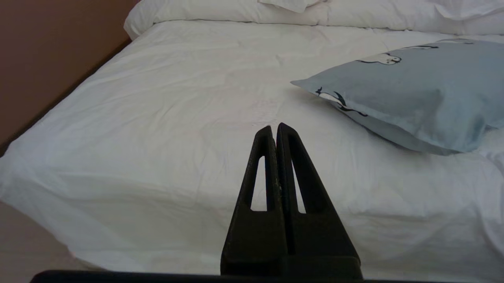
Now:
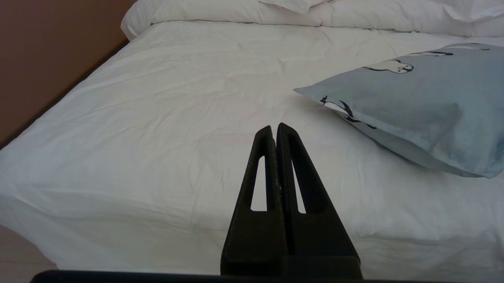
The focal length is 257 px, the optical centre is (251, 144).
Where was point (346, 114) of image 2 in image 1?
[340, 104]
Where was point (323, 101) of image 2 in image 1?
[318, 92]
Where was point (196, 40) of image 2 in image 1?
[197, 38]
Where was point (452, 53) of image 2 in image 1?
[437, 46]
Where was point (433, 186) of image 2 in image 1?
[420, 168]
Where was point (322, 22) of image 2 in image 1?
[318, 22]
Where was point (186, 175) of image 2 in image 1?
[191, 159]
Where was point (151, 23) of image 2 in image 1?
[153, 23]
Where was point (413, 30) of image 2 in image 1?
[406, 29]
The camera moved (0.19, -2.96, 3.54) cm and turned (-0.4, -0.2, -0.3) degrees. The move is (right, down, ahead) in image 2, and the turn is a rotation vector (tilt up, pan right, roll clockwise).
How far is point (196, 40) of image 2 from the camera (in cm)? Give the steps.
In image 1: (197, 38)
Lens distortion: small
With the camera's turn undone = (197, 38) rotated by (0.4, 0.2, 0.3) degrees = (198, 36)
Shift in y = 36 - 40 = -4 px, too small to triangulate
Estimated depth ≈ 88.6 cm
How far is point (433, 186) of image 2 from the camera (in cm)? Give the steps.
In image 1: (420, 168)
Lens distortion: small
With the camera's turn undone = (420, 168) rotated by (0.4, 0.2, 0.3) degrees = (421, 167)
Shift in y = 167 - 186 = -19 px
Pixels from centre = 167 - 144 = 23 px
Depth = (focal length × move down - pixels from centre × move ahead) / shift = (257 × (-2.96) - 23 × 3.54) / (-19) = (-760.72 - 81.42) / (-19) = -842.14 / (-19) = 44.3 cm
